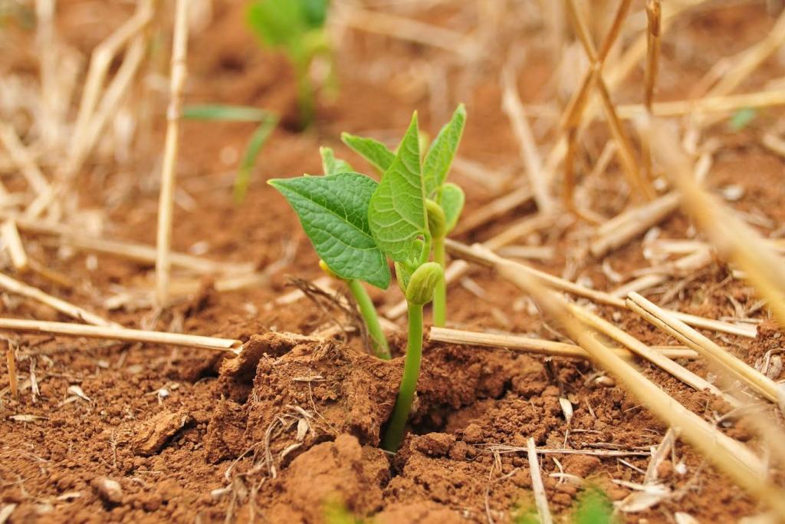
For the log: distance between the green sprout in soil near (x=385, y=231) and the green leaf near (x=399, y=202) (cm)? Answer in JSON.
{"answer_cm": 1}

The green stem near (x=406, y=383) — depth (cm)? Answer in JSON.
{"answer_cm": 33}

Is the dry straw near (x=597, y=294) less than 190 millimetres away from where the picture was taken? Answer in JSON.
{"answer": false}

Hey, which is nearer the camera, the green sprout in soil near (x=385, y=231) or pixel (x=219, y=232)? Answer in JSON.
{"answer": "green sprout in soil near (x=385, y=231)"}

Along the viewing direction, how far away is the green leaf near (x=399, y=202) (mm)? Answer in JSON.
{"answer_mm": 310}

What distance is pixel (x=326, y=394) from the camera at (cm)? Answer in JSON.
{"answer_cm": 33}

